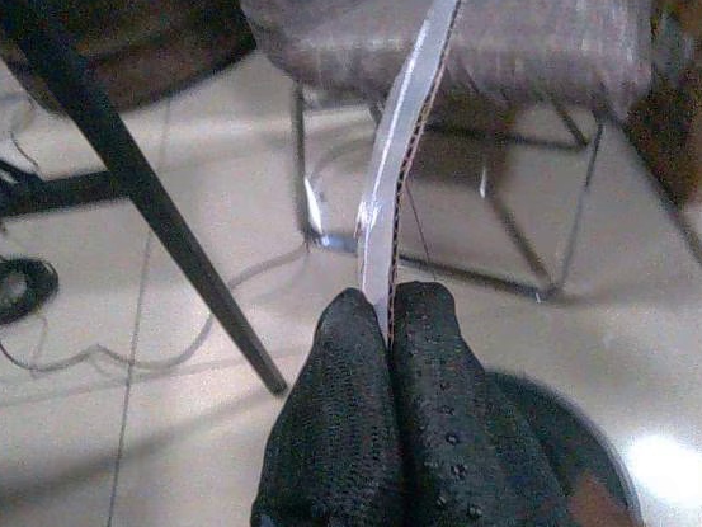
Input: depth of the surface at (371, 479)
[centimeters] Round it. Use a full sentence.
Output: From where the picture was taken, the surface at (371, 479) is about 6 centimeters away.
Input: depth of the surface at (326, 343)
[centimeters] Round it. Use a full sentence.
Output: From where the picture was taken, the surface at (326, 343) is about 7 centimeters away.
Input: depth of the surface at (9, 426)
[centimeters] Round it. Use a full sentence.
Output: From where the picture was taken, the surface at (9, 426) is about 82 centimeters away.
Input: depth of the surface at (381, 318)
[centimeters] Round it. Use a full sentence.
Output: From where the picture was taken, the surface at (381, 318) is about 8 centimeters away.
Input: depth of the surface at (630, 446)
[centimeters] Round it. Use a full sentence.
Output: From where the picture was taken, the surface at (630, 446) is about 70 centimeters away.
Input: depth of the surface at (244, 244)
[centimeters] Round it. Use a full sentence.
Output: From where the picture was taken, the surface at (244, 244) is about 98 centimeters away.
